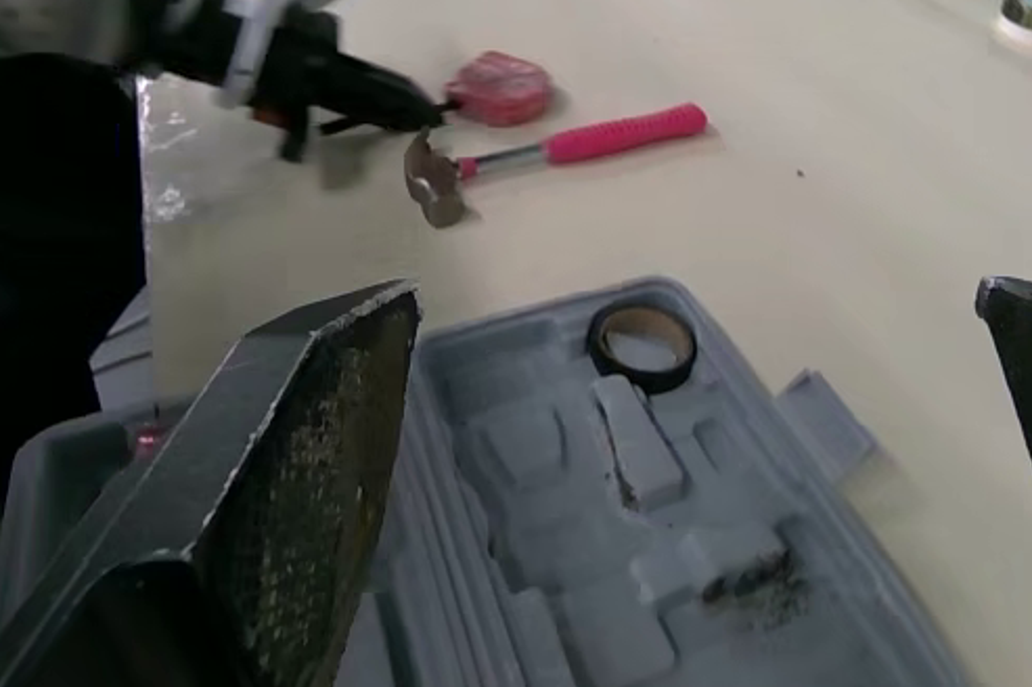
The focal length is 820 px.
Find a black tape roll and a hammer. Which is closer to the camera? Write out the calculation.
Black tape roll: at (629, 319), depth: about 33.5 cm
Hammer: at (434, 174), depth: about 41.8 cm
Depths: 33.5 < 41.8
Closer: black tape roll
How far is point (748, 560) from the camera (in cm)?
25.5
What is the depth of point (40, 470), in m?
0.269
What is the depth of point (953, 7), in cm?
67.0
